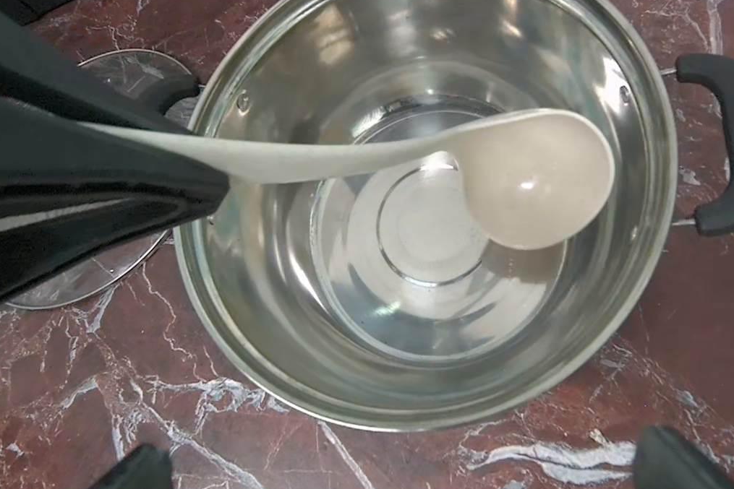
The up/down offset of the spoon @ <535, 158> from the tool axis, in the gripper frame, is 2.7 cm down.
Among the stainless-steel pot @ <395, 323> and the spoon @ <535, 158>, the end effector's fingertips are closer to the spoon.
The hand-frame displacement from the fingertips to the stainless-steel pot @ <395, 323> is 0.5 cm to the left, 14.6 cm down and 19.2 cm forward.
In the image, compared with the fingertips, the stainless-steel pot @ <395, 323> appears higher.
